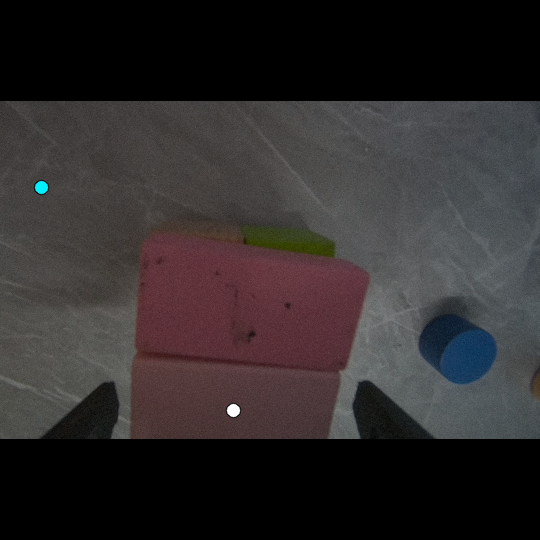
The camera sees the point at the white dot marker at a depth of 7.8 cm.
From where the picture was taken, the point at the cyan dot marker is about 9.8 cm away.
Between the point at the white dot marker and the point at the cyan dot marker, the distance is 11.8 cm.
